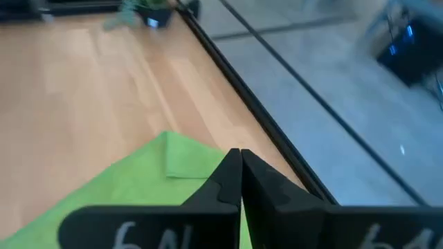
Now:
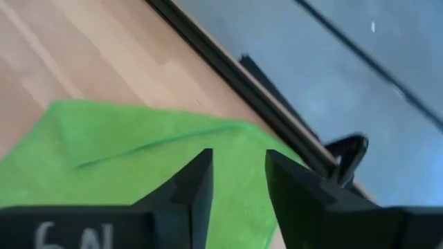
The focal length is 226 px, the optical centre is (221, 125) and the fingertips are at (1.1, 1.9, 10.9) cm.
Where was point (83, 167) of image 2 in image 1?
[171, 179]
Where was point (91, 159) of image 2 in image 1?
[178, 174]
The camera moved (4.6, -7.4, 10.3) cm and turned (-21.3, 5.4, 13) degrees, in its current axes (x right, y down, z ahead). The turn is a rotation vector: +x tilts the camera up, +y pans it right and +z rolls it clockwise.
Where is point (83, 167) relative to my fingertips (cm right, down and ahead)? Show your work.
Same point in image 1: (171, 179)
Lens distortion: small
With the camera's turn undone = (171, 179) rotated by (21.3, -5.4, -13) degrees = (154, 107)
Parallax in x = 154 − 83 = 71 px
Pixels from centre = 154 − 221 = -67 px
Depth = (focal length × move right − pixels from centre × move ahead) ÷ parallax = (226 × 4.6 − (-67) × 10.3) ÷ 71 = (1039.6 − (-690.1)) ÷ 71 = 1729.7 ÷ 71 = 24.4 cm
Right of the camera ≈ -15.1 cm
Down from the camera ≈ 4.6 cm
Offset = (right, down, depth) − fingertips = (-15.1, 4.6, 24.4) − (1.1, 1.9, 10.9) = (-16.2, 2.7, 13.5) cm
Would closing now pinch that exact spot? no
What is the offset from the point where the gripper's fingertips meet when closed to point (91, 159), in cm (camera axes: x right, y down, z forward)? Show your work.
Same point in image 1: (178, 174)
Lens distortion: small
With the camera's turn undone = (178, 174) rotated by (21.3, -5.4, -13) degrees = (159, 101)
Parallax in x = 159 − 91 = 68 px
Pixels from centre = 159 − 221 = -62 px
Depth = (focal length × move right − pixels from centre × move ahead) ÷ parallax = (226 × 4.6 − (-62) × 10.3) ÷ 68 = (1039.6 − (-638.6)) ÷ 68 = 1678.2 ÷ 68 = 24.7 cm
Right of the camera = (x − centre x) × depth ÷ focal length = (91 − 221) × 24.7 ÷ 226 = -14.2 cm
Down from the camera = (y − centre y) × depth ÷ focal length = (159 − 125) × 24.7 ÷ 226 = 3.7 cm
Offset = (right, down, depth) − fingertips = (-14.2, 3.7, 24.7) − (1.1, 1.9, 10.9) = (-15.3, 1.8, 13.8) cm
Would closing now pinch that exact spot? no
